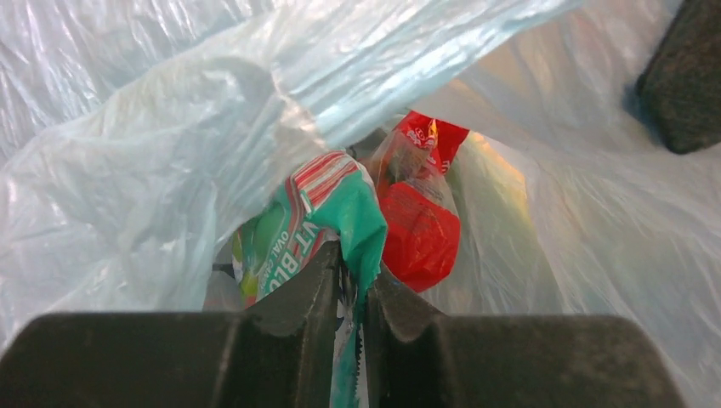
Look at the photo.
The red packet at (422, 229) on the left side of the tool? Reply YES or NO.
NO
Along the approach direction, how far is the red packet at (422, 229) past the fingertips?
4.2 cm
